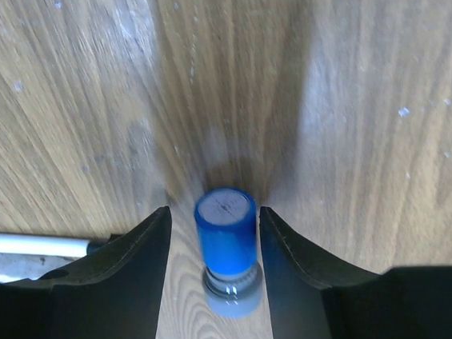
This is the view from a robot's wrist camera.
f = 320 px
Input: Depth of the stubby blue-grey cylinder at pixel x=225, y=243 from the viewer (cm)?
Output: around 13.0 cm
